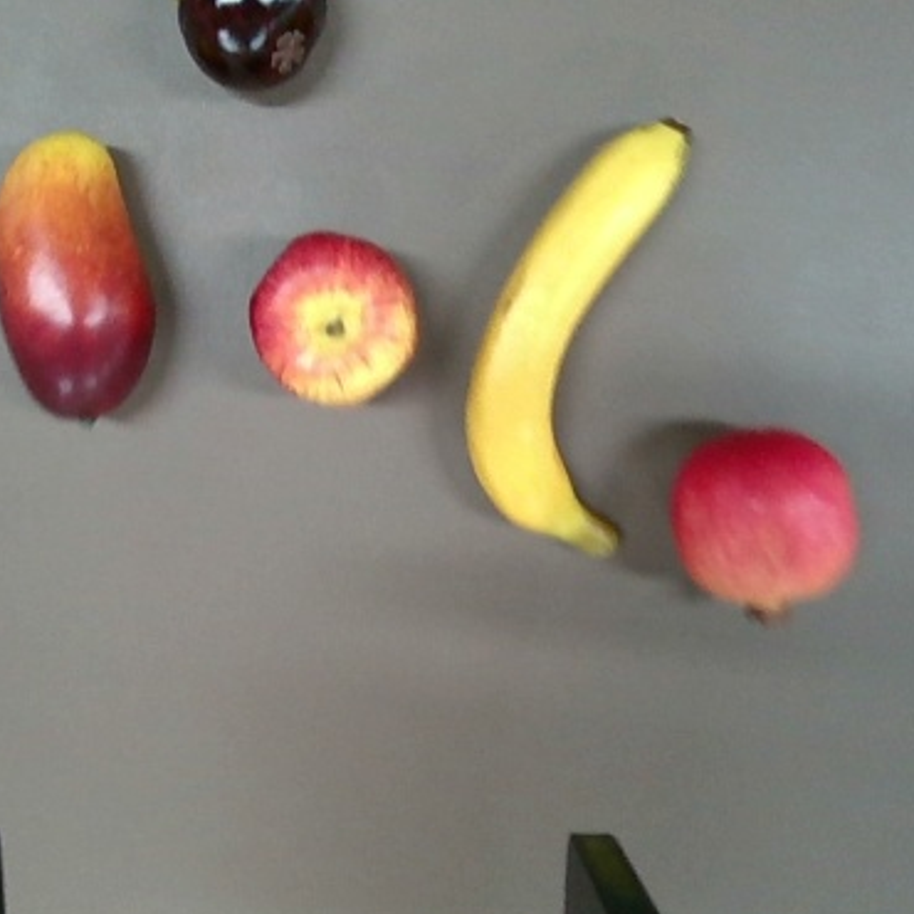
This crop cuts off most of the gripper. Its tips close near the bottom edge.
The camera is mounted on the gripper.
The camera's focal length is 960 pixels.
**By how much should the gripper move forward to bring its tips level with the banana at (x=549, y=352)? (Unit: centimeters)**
25.9 cm

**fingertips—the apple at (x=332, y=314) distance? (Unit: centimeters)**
26.7 cm

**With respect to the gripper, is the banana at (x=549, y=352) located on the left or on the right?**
right

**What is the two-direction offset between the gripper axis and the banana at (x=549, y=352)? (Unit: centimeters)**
9.8 cm right, 11.3 cm up

